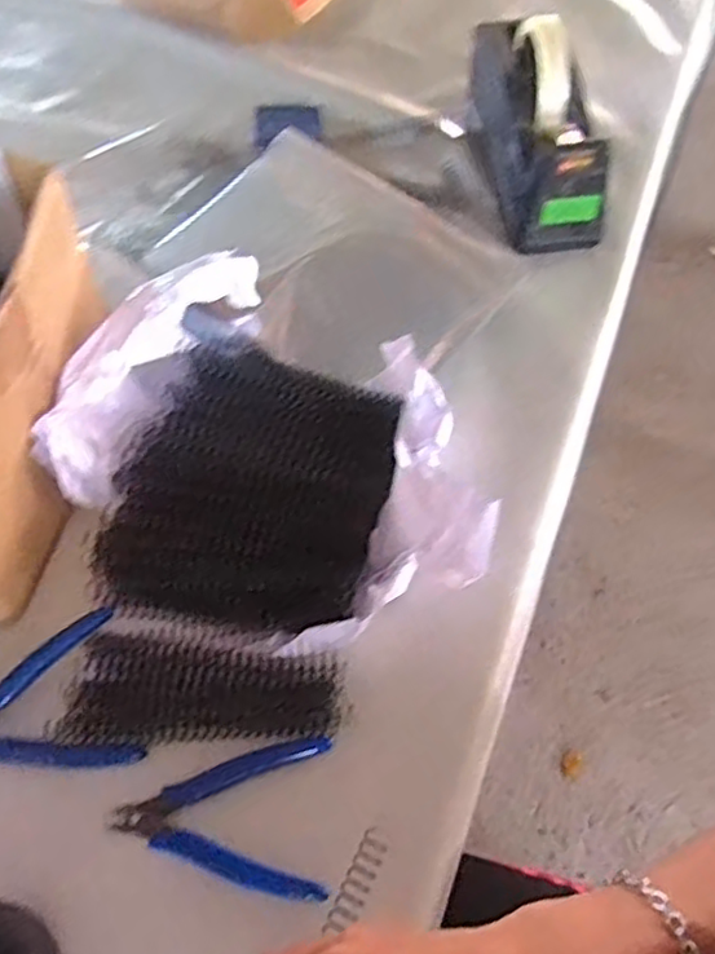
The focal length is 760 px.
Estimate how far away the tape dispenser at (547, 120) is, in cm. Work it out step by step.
Opposite edges: (492, 21), (578, 249)
Actual size across the line of sight ≈ 19.6 cm
Size in pixels = √((578 − 492)² + (249 − 21)²) = 244 px
Depth = focal length × actual size / size in pixels = 760 × 19.6 / 244 = 61.0 cm
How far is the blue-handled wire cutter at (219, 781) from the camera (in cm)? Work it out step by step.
Opposite edges: (110, 827), (331, 740)
Actual size across the line of sight ≈ 12.6 cm
Size in pixels = √((331 − 110)² + (827 − 740)²) = 238 px
Depth = focal length × actual size / size in pixels = 760 × 12.6 / 238 = 40.2 cm
